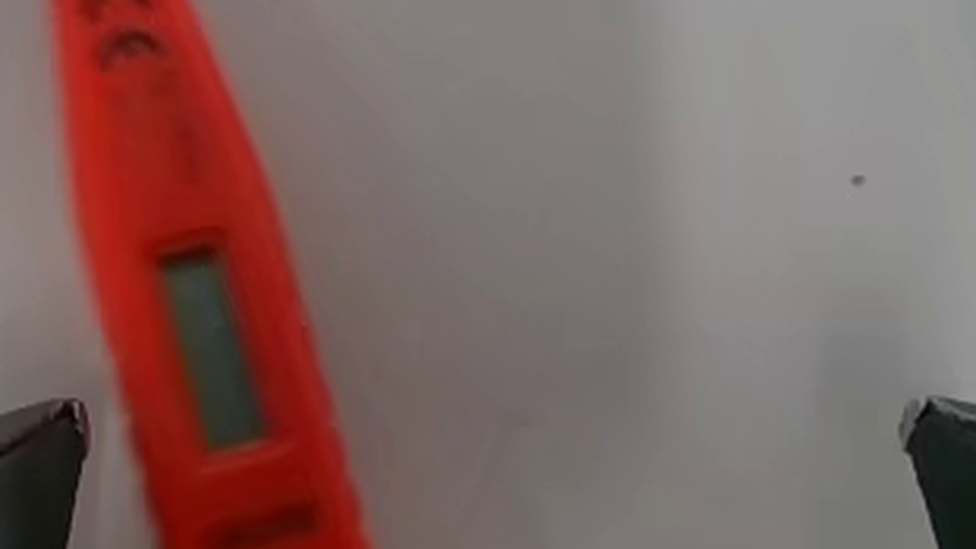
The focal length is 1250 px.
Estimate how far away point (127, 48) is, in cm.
10.8
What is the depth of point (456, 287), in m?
0.12
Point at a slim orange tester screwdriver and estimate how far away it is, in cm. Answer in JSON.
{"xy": [196, 312], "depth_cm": 10.7}
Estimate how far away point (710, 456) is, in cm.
12.4
